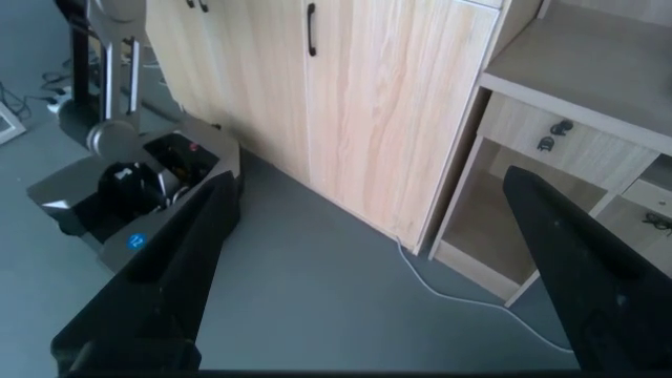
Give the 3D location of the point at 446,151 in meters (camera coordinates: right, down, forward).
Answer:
(0.240, -0.095, 0.788)

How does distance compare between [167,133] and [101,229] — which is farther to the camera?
[167,133]

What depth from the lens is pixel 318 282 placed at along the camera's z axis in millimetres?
1061

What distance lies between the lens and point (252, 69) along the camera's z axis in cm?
101.0

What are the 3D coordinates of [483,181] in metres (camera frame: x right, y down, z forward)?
(0.471, -0.042, 1.151)

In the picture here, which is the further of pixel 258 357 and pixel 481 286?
pixel 481 286

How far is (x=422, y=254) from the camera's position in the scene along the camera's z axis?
44.37 inches

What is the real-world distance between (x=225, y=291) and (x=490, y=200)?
873mm

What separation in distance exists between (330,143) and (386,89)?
27.8cm

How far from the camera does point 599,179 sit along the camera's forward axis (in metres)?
0.647

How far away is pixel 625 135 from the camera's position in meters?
0.570

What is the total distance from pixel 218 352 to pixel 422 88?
84.5 centimetres

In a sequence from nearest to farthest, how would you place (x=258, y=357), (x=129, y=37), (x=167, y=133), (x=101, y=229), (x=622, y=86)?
(x=622, y=86) < (x=129, y=37) < (x=258, y=357) < (x=101, y=229) < (x=167, y=133)

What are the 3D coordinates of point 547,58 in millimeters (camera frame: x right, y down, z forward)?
(401, -263, 678)

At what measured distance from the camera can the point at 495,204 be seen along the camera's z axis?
1.113 m

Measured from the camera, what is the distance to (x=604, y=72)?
651 millimetres

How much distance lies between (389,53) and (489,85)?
212 millimetres

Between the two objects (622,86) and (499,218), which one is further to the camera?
(499,218)

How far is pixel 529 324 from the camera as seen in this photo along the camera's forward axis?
100.9cm

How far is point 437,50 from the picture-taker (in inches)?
26.14

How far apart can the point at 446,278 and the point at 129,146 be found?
0.957 metres

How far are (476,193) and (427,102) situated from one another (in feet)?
1.654

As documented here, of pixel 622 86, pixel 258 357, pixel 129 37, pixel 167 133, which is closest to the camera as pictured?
pixel 622 86
